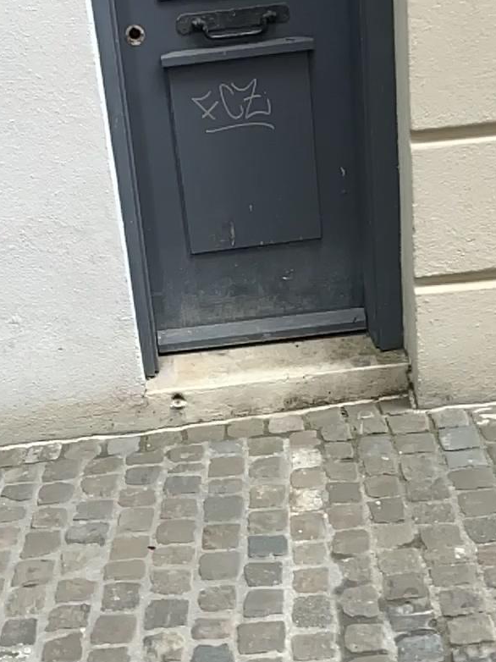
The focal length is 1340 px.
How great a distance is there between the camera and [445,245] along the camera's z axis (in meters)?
3.34

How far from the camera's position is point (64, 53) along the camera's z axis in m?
3.19

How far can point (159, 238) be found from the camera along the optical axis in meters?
3.63

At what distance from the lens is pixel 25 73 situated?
3.20 metres

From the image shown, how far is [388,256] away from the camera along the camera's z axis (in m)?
3.66

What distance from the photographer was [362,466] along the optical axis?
3259 millimetres

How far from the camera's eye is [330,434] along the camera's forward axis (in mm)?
3406

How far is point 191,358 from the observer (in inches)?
145

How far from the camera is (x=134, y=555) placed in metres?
3.03
